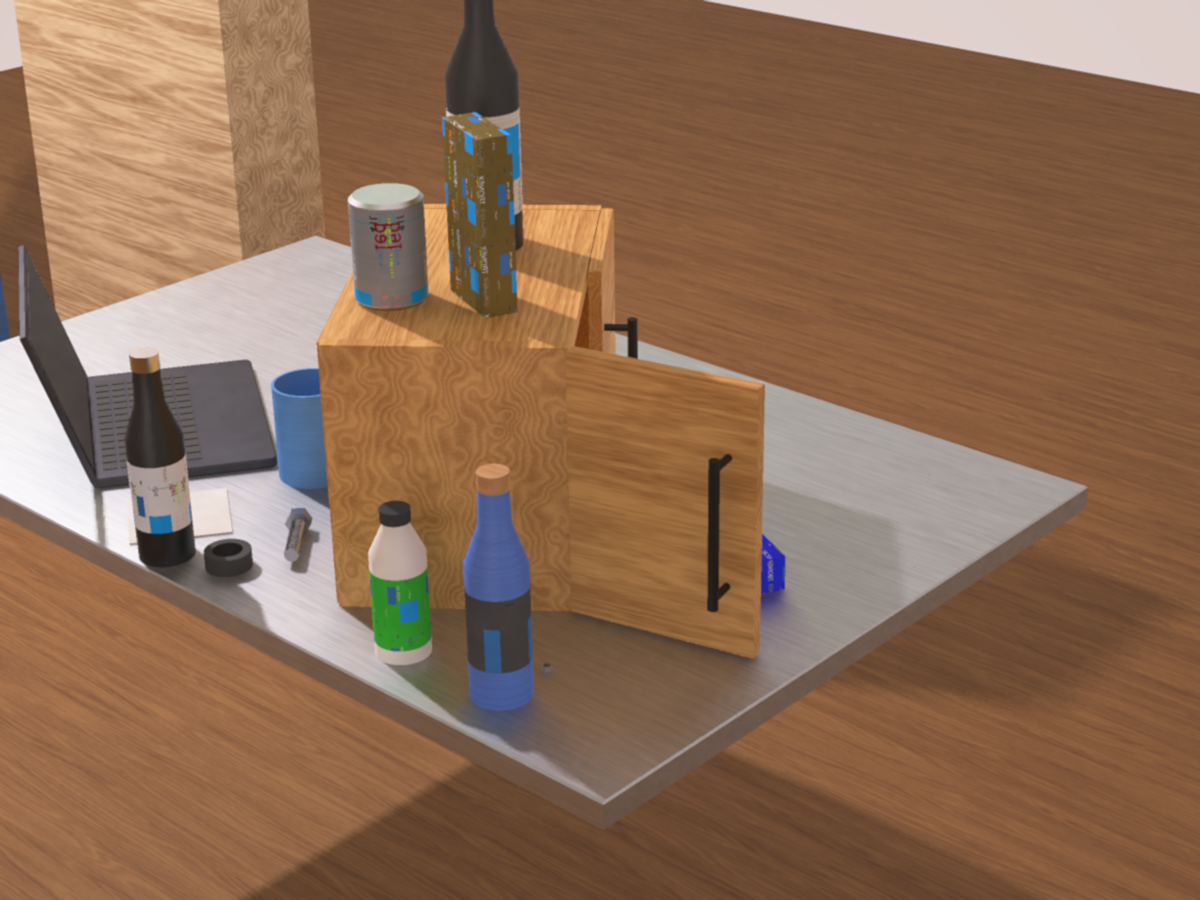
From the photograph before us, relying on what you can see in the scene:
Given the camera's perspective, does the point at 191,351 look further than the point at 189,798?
No

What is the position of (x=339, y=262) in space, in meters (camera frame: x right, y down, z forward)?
(-0.376, -0.271, 3.018)

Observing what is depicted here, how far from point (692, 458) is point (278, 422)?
1.948 ft

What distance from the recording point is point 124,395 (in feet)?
8.415

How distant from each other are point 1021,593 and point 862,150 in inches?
100.53

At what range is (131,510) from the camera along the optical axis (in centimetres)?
230.3

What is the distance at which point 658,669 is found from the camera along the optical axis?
1.988 meters

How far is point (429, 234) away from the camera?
7.441 feet

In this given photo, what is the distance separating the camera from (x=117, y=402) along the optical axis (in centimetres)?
254.6

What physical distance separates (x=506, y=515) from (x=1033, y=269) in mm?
3380

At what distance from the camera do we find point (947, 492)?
2318 mm

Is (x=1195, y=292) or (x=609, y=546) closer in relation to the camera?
(x=609, y=546)

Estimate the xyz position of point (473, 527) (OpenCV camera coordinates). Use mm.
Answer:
(-125, 76, 2058)

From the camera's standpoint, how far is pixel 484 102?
2.133 metres

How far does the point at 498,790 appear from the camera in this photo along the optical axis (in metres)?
3.076

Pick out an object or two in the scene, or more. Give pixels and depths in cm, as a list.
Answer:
- can (388, 246): 203.2 cm
- bolt (296, 529): 221.8 cm

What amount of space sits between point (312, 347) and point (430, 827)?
73.7cm

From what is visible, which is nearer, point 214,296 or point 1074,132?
point 214,296
